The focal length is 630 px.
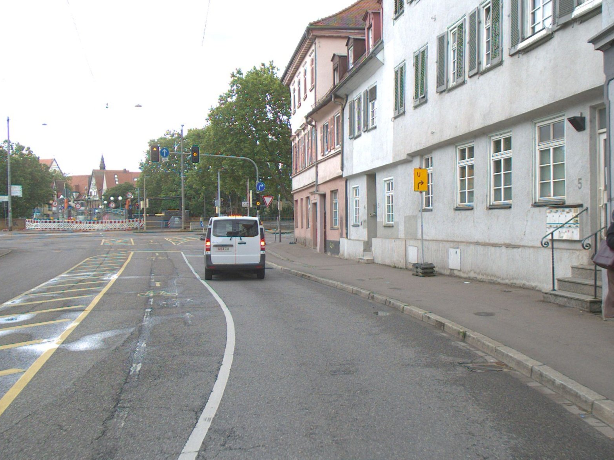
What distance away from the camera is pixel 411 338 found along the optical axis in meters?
9.01

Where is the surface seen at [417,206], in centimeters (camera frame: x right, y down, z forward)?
(354, -71, 2018)

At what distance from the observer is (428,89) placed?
18.6m

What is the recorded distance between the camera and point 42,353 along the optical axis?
802cm

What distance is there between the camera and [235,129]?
6489 cm

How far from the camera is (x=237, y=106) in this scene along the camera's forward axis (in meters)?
65.1

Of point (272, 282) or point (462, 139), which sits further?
point (272, 282)

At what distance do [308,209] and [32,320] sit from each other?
93.0 feet

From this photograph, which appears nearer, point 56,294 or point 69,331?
point 69,331

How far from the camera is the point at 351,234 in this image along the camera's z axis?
2842 cm

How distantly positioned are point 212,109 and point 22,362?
196ft

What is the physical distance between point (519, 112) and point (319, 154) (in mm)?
20540

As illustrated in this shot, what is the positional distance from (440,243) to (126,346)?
11485 millimetres

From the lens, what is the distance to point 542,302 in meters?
11.2

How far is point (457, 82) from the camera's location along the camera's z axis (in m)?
16.7

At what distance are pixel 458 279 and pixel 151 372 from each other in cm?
1106

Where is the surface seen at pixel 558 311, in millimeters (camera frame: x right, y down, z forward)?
(4051, 1251, 10091)

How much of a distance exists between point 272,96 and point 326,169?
36.2 meters

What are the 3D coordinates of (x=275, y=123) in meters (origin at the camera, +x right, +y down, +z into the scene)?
(-3.62, -11.61, 72.08)

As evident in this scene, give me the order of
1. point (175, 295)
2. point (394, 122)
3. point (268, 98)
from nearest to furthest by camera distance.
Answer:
1. point (175, 295)
2. point (394, 122)
3. point (268, 98)

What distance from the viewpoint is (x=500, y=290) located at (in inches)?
527

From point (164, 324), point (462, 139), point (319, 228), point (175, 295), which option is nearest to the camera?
point (164, 324)
